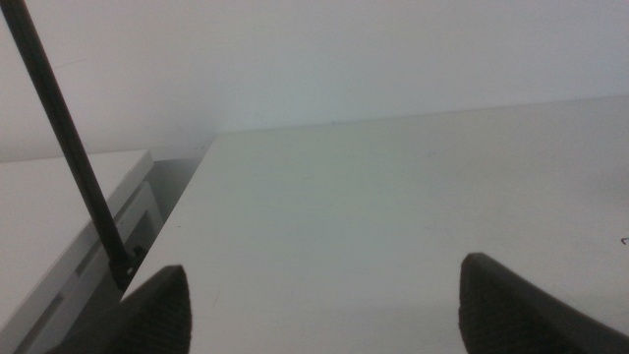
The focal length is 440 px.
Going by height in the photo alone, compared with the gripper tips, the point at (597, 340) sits lower.
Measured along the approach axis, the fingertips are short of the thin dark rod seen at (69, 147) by 31.5 centimetres.
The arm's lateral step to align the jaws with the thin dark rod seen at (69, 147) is 24.0 centimetres to the left.
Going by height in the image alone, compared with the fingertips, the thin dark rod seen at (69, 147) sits higher.
